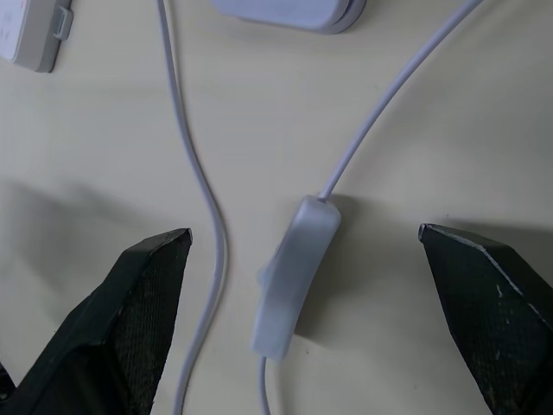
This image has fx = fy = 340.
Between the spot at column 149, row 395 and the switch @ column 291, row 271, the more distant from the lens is the switch @ column 291, row 271.
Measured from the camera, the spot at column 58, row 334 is 5.9 centimetres away.
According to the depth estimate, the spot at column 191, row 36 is 17.6 centimetres from the camera.
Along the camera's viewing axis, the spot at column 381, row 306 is 11.0 centimetres out.
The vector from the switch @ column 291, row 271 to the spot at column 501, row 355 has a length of 6.0 centimetres.
